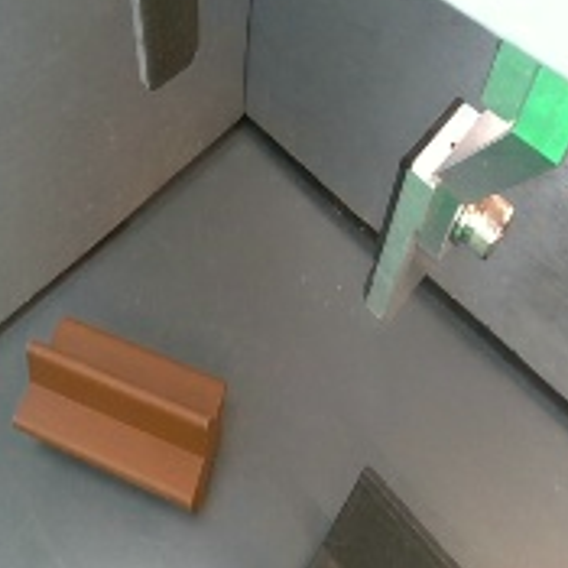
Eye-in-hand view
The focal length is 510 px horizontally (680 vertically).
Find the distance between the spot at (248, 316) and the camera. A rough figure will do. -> 33 centimetres.
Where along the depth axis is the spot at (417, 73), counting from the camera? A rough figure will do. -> 35 centimetres.
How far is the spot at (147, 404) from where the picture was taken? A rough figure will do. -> 25 centimetres.
